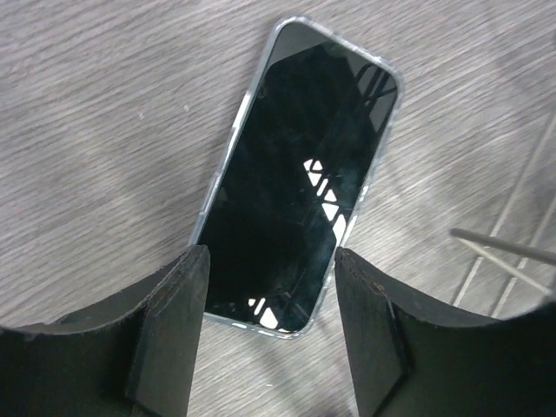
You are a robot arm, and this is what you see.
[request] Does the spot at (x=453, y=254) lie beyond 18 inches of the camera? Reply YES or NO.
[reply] NO
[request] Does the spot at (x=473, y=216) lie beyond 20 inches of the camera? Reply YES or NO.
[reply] NO
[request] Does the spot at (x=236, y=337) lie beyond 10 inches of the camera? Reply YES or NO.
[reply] NO
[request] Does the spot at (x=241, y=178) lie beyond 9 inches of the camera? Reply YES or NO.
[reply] NO
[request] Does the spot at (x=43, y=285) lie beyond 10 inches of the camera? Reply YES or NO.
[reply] NO
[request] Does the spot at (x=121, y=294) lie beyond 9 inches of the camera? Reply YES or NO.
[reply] NO
